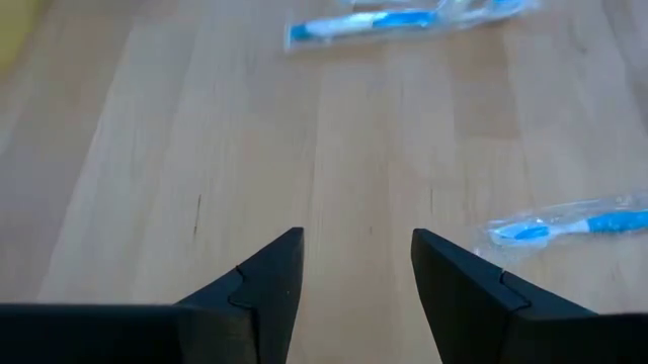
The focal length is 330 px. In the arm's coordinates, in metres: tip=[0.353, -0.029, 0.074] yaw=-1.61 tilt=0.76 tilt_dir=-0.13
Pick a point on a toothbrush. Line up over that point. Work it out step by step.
Toothbrush: at (532, 233)
Spot straight below the gripper: (334, 276)
Gap right in the image ≈ 0.121 m
Gap up in the image ≈ 0.027 m
Image right, in the arm's axes = (cos(yaw), sin(yaw)) = (cos(-1.61), sin(-1.61)) = (-0.039, -0.999)
Image up, in the arm's axes = (-sin(yaw), cos(yaw)) = (0.999, -0.039)
Move = gap right × image right + gap up × image up = 0.121 × (-0.039, -0.999) + 0.027 × (0.999, -0.039) = (0.022, -0.122) m
New position = tip + move = (0.353, -0.029) + (0.022, -0.122) = (0.375, -0.151) m
Length of the move = √(0.022² + (-0.122)²) = 0.124 m
Lined up before moving (within 0.02 m)? 0.124 ≥ 0.02, so no
